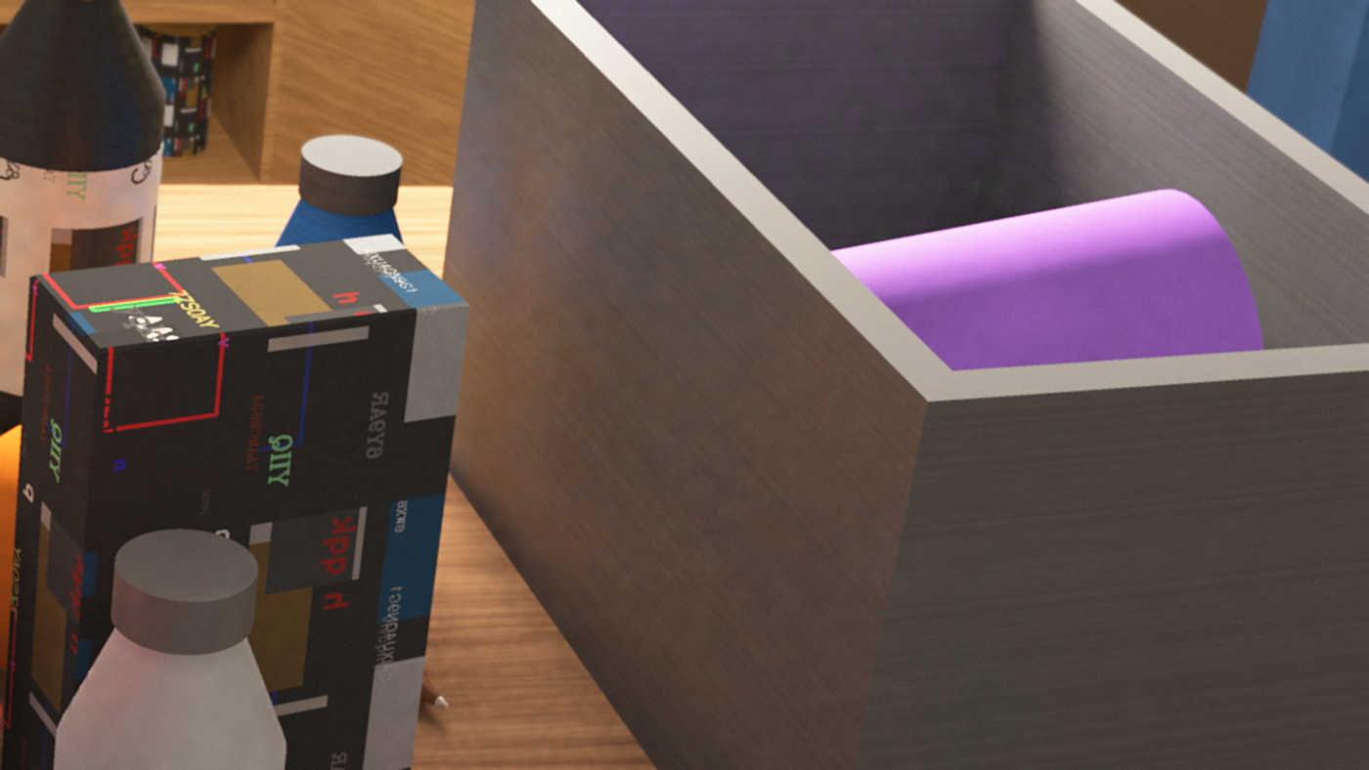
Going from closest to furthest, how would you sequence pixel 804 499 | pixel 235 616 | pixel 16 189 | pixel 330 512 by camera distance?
pixel 235 616 → pixel 330 512 → pixel 804 499 → pixel 16 189

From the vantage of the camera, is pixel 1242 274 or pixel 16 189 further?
pixel 16 189

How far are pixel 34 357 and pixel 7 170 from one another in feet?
0.918

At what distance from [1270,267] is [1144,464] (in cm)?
17.4

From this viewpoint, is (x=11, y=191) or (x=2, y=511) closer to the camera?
(x=2, y=511)

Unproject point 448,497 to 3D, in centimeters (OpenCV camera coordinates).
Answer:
(-7.6, 3.6, 100.9)

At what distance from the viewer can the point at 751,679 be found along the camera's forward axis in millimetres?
826

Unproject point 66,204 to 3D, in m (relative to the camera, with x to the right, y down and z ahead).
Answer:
(-0.190, -0.055, 0.968)

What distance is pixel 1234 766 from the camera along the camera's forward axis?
831mm

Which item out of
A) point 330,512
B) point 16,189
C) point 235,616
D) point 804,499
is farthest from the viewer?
point 16,189

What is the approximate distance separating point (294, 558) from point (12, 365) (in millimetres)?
301

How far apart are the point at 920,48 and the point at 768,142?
0.196ft

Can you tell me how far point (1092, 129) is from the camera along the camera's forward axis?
100.5 cm

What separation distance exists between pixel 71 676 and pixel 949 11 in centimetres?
43.9

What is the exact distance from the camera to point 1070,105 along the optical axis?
101.6 cm

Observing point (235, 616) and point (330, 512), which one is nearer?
point (235, 616)

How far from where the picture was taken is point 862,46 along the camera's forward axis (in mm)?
1026

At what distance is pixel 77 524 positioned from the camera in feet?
2.265

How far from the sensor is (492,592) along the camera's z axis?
960 millimetres

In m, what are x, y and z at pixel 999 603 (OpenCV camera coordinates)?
(0.077, 0.053, 0.770)

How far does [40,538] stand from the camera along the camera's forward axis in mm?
711

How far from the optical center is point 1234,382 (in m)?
0.767

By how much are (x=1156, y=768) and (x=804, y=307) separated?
15.5 cm
